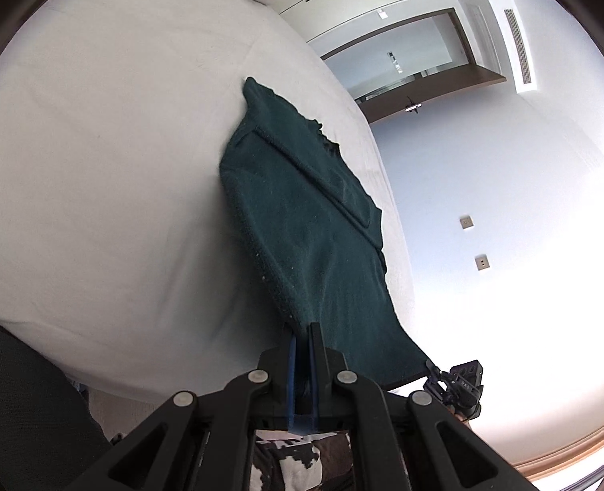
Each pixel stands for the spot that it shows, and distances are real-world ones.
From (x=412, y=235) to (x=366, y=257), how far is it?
54.34 inches

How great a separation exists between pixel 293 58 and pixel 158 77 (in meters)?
0.640

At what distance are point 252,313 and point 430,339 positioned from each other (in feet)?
4.732

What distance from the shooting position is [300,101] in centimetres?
49.8

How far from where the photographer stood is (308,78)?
2.179 feet

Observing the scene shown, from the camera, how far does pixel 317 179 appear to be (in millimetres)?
351

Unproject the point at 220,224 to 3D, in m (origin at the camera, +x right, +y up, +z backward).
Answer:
(-0.068, 0.018, -0.199)

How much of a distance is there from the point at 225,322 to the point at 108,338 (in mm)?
88

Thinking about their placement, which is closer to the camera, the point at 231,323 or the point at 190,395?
the point at 190,395

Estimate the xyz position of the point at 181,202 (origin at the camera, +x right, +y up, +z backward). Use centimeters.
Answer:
(-9.3, 3.5, -17.3)

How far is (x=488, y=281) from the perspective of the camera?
3.832 feet

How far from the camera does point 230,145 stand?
236 mm

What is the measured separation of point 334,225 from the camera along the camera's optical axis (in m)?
0.355

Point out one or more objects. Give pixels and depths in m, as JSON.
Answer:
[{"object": "dark green knit garment", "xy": [317, 236], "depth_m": 0.303}, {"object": "white bed", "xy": [101, 168], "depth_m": 0.121}]

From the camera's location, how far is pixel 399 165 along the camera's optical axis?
76.48 inches

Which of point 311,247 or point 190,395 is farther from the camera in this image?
point 311,247

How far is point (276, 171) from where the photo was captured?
28.3 cm

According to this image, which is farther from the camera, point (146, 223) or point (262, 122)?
point (262, 122)
